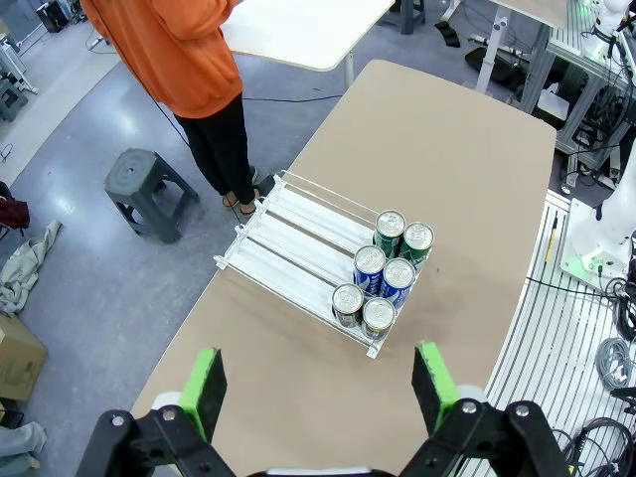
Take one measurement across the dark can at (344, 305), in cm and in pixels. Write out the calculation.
Real size ≈ 4.8 cm
Opposite edges: (332, 305), (362, 305)
Size in pixels = 362 - 332 = 30 px
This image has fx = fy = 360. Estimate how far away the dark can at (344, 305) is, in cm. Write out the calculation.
Depth = focal length * real size / size in pixels = 360 * 4.8 / 30 = 57.6 cm
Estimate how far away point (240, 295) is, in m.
0.718
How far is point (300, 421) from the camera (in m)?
0.603
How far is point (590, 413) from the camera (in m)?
0.633
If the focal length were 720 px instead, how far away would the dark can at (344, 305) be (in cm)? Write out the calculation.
Depth = focal length * real size / size in pixels = 720 * 4.8 / 30 = 115.2 cm
